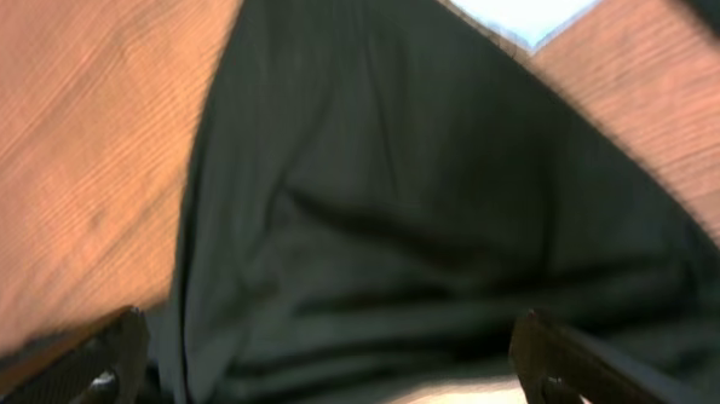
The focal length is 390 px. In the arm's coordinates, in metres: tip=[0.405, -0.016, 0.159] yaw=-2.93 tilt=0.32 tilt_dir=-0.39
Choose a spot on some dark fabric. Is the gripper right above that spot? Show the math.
Dark fabric: at (414, 205)
Where the gripper would land: (399, 176)
Error right in the picture ≈ 0.011 m
Error up in the picture ≈ -0.018 m
Picture right, in the arm's axes = (cos(yaw), sin(yaw)) = (cos(-2.93), sin(-2.93)) = (-0.978, -0.210)
Picture up, in the arm's axes = (-sin(yaw), cos(yaw)) = (0.210, -0.978)
Move = error right * picture right + error up * picture up = 0.011 * (-0.978, -0.210) + (-0.018) * (0.210, -0.978) = (-0.015, 0.015) m
Target = tip + move = (0.405, -0.016) + (-0.015, 0.015) = (0.390, -0.001) m
Length of the move = sqrt((-0.015)^2 + 0.015^2) = 0.021 m
Lined up (within 0.02 m)? 0.021 >= 0.02, so no
